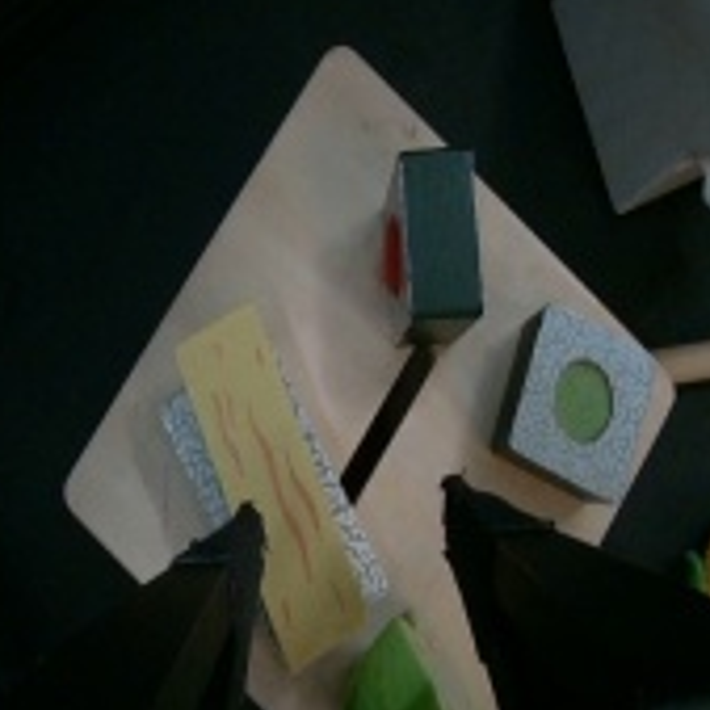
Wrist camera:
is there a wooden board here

Yes

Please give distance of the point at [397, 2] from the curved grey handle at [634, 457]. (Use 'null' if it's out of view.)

null

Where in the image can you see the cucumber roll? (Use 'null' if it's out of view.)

[581, 392]

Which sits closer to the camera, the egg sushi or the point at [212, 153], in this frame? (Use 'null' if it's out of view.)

The egg sushi

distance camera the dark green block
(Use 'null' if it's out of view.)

184 mm

